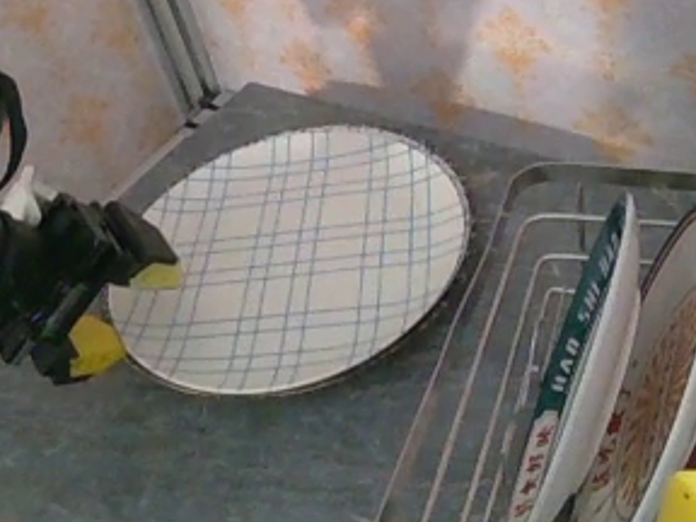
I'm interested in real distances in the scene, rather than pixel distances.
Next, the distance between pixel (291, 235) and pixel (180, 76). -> 11.8 inches.
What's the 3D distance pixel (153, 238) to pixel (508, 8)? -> 11.4 inches.
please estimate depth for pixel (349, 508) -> 21.5 inches.
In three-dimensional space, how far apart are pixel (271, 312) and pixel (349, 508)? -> 5.6 inches.
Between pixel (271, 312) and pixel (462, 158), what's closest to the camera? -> Pixel (271, 312).
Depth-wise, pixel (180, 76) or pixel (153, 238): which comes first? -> Pixel (153, 238).
